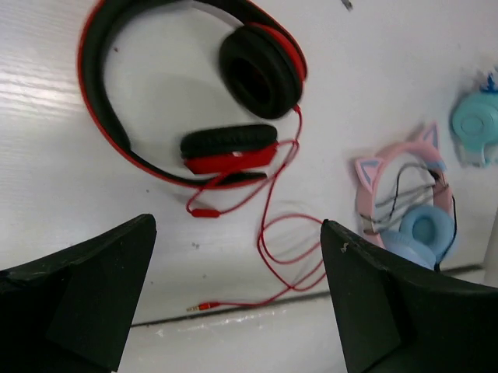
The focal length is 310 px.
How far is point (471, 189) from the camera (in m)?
0.603
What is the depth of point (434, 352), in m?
0.063
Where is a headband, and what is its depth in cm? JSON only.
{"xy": [370, 169], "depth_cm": 41.1}
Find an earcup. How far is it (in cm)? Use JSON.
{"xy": [254, 62], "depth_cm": 24.8}
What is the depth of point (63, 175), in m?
0.257
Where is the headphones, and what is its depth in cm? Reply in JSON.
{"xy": [424, 240], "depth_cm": 46.9}
